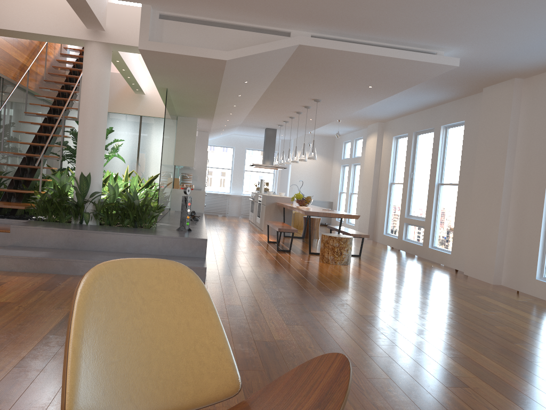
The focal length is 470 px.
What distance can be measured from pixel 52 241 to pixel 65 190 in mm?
997

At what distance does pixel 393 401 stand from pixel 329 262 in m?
4.37

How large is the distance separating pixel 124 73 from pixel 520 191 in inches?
250

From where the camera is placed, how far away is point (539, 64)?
5.46m

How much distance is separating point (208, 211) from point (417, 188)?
289 inches

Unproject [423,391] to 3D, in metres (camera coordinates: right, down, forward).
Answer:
(0.81, 1.00, 2.55)

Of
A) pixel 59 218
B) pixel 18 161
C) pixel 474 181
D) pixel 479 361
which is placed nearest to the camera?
pixel 479 361

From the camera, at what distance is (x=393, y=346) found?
10.7 feet

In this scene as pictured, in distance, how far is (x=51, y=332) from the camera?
9.69 feet

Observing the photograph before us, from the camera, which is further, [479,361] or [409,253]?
[409,253]

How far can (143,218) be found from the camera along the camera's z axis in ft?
19.1

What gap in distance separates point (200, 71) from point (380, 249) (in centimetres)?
542

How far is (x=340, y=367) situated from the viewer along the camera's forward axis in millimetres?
1398

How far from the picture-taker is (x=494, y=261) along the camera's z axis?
20.5 ft

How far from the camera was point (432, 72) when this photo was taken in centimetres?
557

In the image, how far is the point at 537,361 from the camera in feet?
10.6

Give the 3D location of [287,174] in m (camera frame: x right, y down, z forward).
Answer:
(0.45, -0.97, 14.96)

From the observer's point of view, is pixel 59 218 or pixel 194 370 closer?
pixel 194 370

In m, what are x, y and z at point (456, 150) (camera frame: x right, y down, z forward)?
(3.05, -0.91, 7.85)

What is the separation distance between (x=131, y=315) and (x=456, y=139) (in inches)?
292

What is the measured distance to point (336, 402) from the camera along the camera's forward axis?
1278 millimetres

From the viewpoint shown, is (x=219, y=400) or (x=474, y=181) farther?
(x=474, y=181)

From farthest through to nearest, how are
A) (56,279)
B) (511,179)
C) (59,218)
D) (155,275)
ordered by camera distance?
(511,179) > (59,218) > (56,279) > (155,275)
